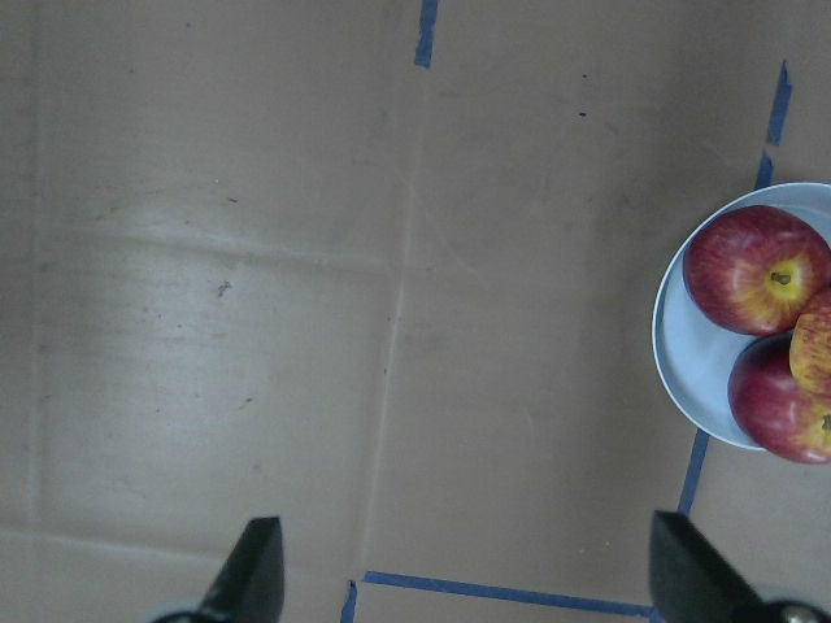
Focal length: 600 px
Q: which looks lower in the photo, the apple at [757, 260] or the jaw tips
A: the jaw tips
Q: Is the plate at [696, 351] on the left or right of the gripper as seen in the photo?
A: right
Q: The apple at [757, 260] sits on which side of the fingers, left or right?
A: right
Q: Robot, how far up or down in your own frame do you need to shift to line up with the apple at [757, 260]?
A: up 7.1 cm
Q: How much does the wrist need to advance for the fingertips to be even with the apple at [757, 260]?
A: 18.6 cm
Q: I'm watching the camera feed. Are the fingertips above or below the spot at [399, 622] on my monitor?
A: above
